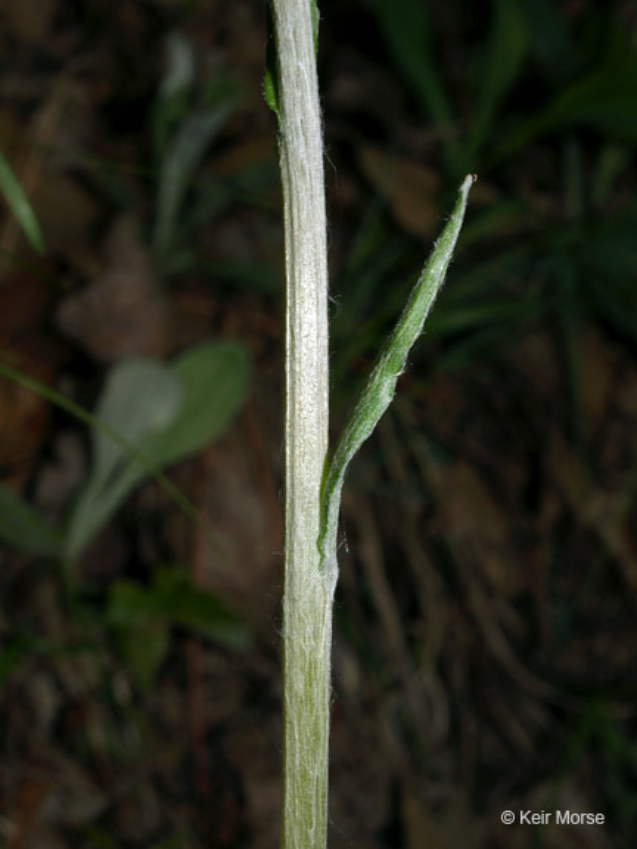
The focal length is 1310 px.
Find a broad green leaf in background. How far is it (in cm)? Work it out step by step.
Pixel: (157, 425)
Edge pixels: (65, 551), (232, 344)
Apparent size = √((232 - 65)² + (551 - 344)²) = 266 px
Actual size ≈ 3.5 cm
Depth = focal length × actual size / apparent size = 1310 × 3.5 / 266 = 17.2 cm
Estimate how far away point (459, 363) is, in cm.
21.1
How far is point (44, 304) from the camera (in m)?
0.200
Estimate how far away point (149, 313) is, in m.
0.202
